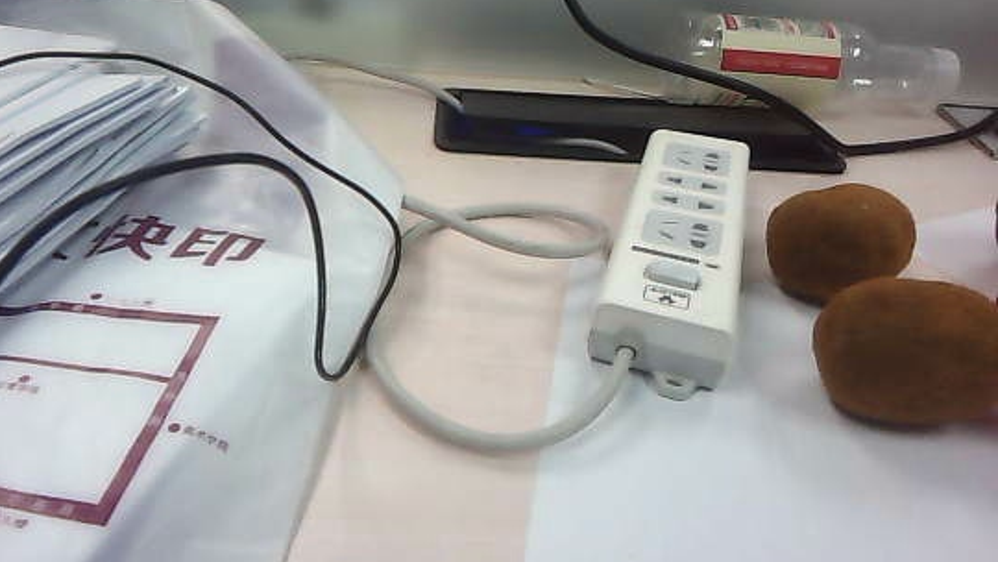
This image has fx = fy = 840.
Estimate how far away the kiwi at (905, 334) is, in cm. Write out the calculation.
True size ≈ 5.5 cm
Endpoints: (905, 280), (905, 424)
Size in pixels = 424 − 280 = 144 px
Depth = focal length × true size / size in pixels = 840 × 5.5 / 144 = 32.1 cm
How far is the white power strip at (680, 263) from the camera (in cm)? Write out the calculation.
True size ≈ 5.4 cm
Endpoints: (615, 248), (741, 278)
Size in pixels = √((741 − 615)² + (278 − 248)²) = 130 px
Depth = focal length × true size / size in pixels = 840 × 5.4 / 130 = 34.9 cm
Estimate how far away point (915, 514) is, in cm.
29.9
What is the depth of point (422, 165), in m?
0.522
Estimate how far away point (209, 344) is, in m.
0.312
